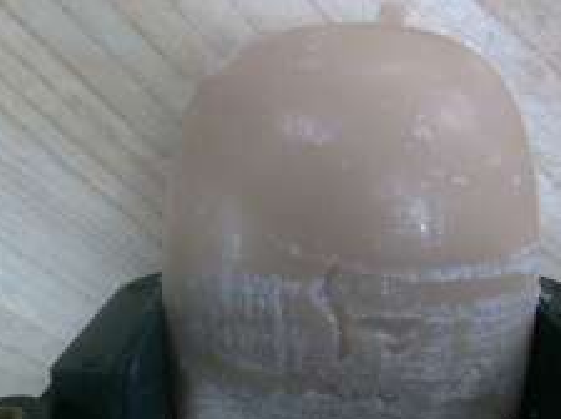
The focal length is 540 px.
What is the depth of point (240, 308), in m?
0.067
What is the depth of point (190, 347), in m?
0.074
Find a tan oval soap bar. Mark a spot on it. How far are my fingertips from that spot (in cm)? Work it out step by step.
Where the fingertips would meet: at (353, 325), depth ≈ 11.2 cm
Tan oval soap bar: at (350, 283), depth ≈ 6.5 cm
Forward = object depth - fingertip depth = 6.5 - 11.2 = -4.7 cm
Right of the fingertips ≈ -0.4 cm
Down from the fingertips ≈ -0.8 cm
Straight-line distance = √(forward² + right² + down²) = √((-4.7)² + (-0.4)² + (-0.8)²) = 4.8 cm
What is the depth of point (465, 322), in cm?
6.9
